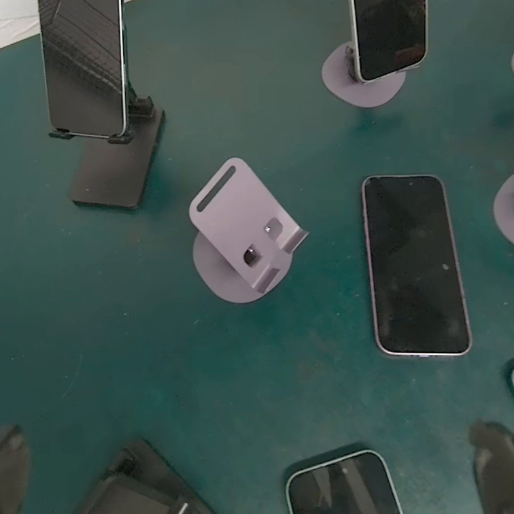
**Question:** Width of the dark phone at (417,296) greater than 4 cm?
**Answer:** yes

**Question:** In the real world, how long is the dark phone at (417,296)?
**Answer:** 14.6 cm

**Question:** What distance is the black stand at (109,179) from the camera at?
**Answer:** 44.4 cm

